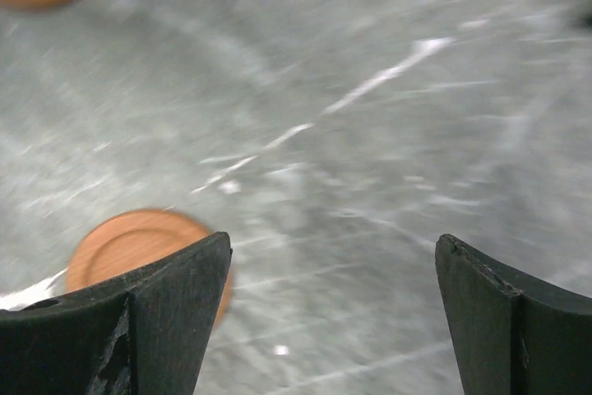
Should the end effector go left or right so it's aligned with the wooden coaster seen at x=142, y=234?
Should be left.

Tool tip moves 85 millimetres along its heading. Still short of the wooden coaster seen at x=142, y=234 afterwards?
nope

